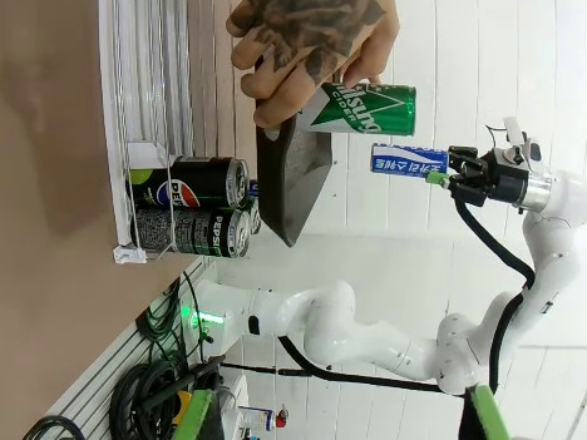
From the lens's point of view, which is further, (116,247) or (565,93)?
(565,93)

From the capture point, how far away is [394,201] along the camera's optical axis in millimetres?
1949

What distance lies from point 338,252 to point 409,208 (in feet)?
1.230

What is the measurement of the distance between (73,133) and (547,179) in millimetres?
725

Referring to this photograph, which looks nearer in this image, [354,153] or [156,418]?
[156,418]

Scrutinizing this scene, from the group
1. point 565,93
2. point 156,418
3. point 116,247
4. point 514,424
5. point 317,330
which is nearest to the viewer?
point 116,247

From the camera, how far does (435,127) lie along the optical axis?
1848mm

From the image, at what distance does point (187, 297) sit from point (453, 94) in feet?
4.575

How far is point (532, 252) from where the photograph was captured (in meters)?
0.762

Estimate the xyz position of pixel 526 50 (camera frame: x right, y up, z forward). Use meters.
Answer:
(0.988, 0.733, 1.669)

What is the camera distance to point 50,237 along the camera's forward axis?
0.390 meters

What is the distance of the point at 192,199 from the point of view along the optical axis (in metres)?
0.486

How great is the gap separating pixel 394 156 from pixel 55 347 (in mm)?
587

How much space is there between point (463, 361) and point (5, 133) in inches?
37.81

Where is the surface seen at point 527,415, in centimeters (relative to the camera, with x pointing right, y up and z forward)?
(127.9, -102.8, 206.5)

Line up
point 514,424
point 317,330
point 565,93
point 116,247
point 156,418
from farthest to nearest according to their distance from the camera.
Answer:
point 514,424, point 565,93, point 317,330, point 156,418, point 116,247

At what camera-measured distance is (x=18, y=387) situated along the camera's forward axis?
339 mm

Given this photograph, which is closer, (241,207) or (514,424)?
(241,207)

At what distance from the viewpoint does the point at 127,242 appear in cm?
51.3

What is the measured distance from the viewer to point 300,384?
226.5 centimetres

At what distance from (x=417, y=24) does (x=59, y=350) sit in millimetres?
1818

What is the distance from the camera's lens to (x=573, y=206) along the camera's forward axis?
28.08 inches

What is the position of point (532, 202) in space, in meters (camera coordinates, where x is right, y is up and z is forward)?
(0.417, 0.036, 0.719)
